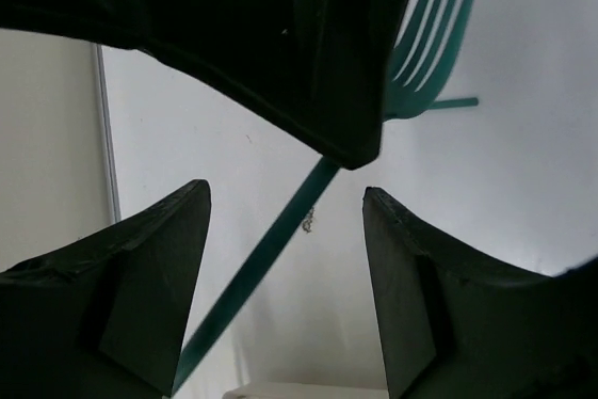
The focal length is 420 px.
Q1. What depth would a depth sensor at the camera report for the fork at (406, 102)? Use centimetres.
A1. 13.6 cm

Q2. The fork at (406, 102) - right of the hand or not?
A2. yes

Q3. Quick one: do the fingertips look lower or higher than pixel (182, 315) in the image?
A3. higher

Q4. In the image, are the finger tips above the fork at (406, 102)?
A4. no

